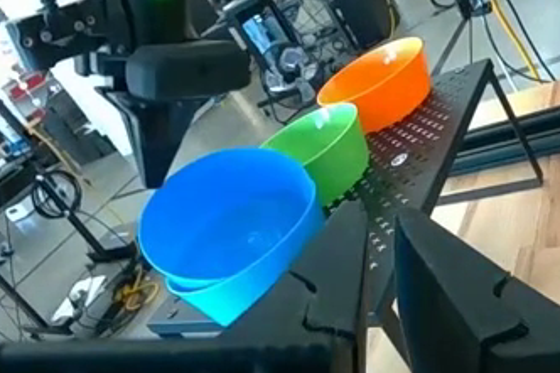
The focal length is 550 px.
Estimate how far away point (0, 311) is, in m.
3.225
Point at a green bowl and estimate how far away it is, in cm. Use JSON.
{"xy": [338, 144], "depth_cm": 43.3}
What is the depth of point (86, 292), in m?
3.085
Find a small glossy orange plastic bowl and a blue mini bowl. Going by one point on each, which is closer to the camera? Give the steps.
Small glossy orange plastic bowl: at (387, 102), depth ~ 51.4 cm
Blue mini bowl: at (233, 215), depth ~ 42.4 cm
Compare the depths: 42.4 < 51.4
Answer: blue mini bowl
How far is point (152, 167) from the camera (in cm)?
37.6
